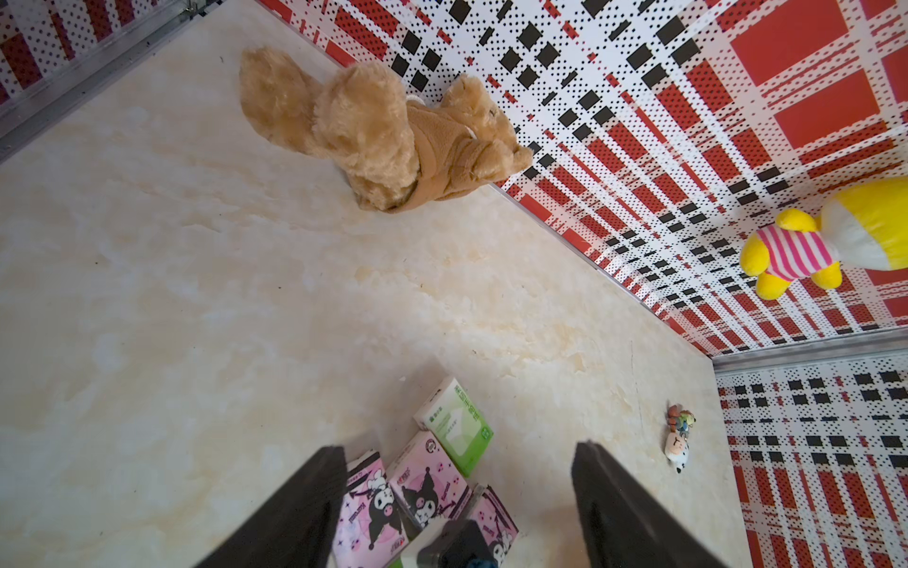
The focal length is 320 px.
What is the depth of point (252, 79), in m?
0.253
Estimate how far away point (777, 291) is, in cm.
47.7
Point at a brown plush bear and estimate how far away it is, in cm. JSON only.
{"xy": [414, 155], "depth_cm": 29.2}
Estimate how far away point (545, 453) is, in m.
0.406
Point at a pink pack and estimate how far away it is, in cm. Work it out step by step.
Location: (427, 480)
Endpoints: (400, 500), (453, 463)
Apparent span = sqrt((453 - 400)^2 + (500 - 463)^2) = 65 px
Physical span ≈ 5.5 cm
Depth = focal length * physical span / apparent span = 320 * 5.5 / 65 = 27.1 cm
